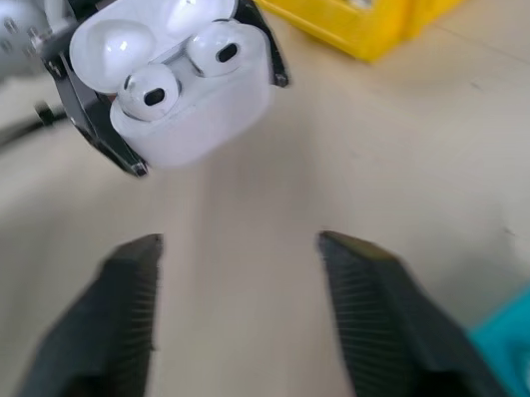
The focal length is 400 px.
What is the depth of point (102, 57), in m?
0.114
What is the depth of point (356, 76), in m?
0.300
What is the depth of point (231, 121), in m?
0.129
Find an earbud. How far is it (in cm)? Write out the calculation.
Location: (149, 94)
Opposite edges: (123, 109), (175, 78)
Span in the image = sqrt((175 - 123)^2 + (109 - 78)^2) = 61 px
Actual span ≈ 1.8 cm
Depth = focal length * actual span / span in the image = 400 * 1.8 / 61 = 11.8 cm
